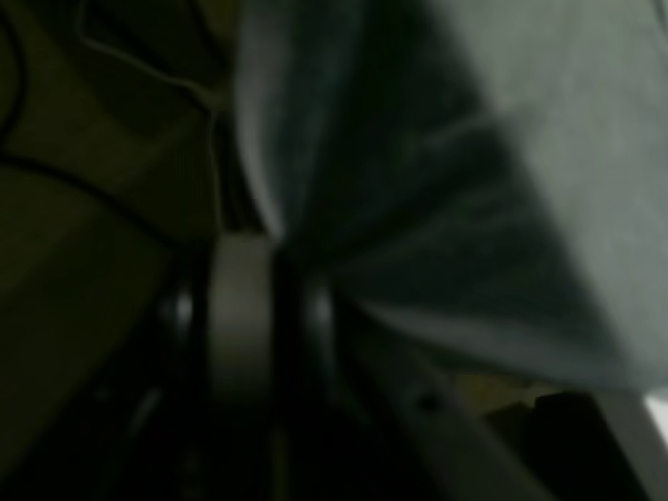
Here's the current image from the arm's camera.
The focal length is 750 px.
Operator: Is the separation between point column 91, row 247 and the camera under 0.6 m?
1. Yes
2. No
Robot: 2.
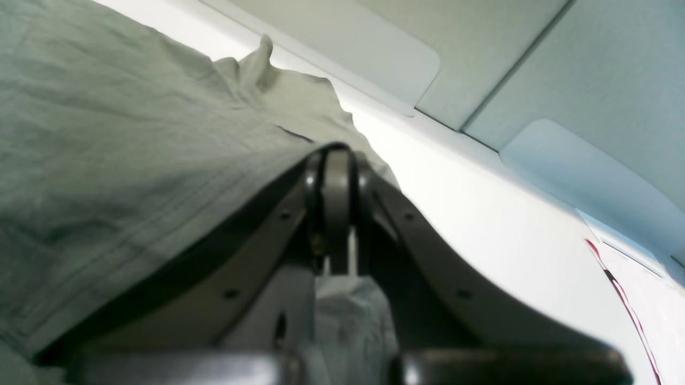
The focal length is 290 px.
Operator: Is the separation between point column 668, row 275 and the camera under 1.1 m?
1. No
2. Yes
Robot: 2.
